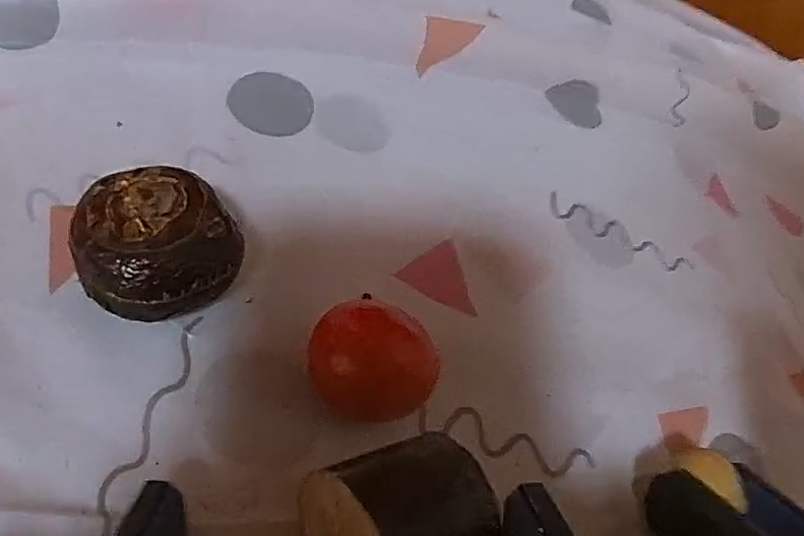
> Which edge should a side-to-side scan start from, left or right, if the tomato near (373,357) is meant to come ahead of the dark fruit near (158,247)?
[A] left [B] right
B
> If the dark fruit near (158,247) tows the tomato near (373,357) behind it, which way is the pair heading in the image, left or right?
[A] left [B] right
A
